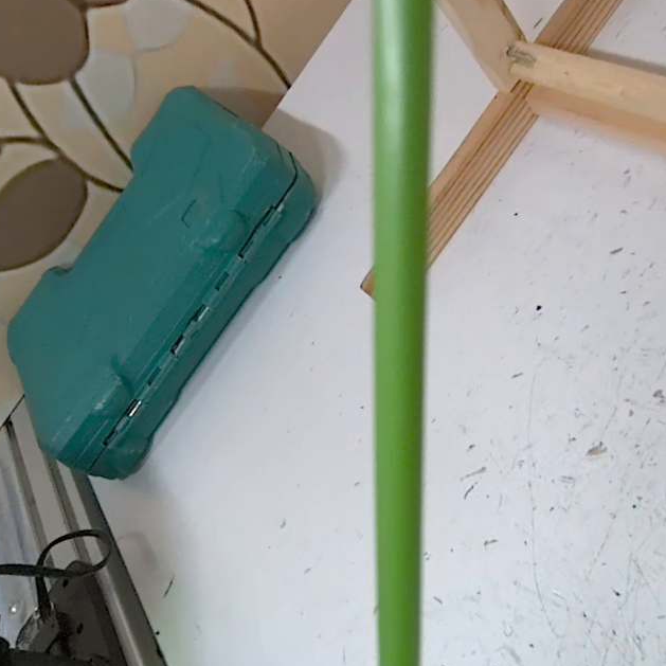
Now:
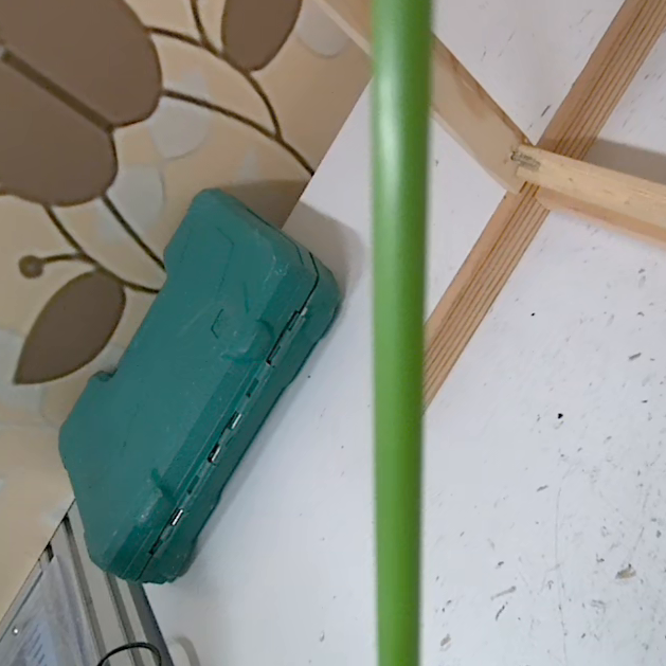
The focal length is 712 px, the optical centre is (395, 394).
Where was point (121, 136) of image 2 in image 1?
[94, 17]
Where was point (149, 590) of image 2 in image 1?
[98, 485]
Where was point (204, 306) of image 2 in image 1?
[175, 199]
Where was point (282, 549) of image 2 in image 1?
[244, 442]
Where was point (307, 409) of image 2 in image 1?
[277, 309]
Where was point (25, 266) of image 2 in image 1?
out of view
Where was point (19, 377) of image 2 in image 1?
out of view
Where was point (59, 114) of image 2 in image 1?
out of view
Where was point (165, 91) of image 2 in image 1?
out of view
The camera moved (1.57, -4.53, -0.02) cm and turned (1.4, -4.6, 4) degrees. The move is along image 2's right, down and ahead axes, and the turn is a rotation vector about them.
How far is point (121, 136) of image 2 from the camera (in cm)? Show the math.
In image 1: (94, 17)
Lens distortion: small, but non-square pixels can throw off triangulation
Estimated depth ≈ 53.7 cm
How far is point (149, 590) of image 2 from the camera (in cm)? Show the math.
In image 1: (98, 485)
Lens distortion: small, but non-square pixels can throw off triangulation
Estimated depth ≈ 52.3 cm
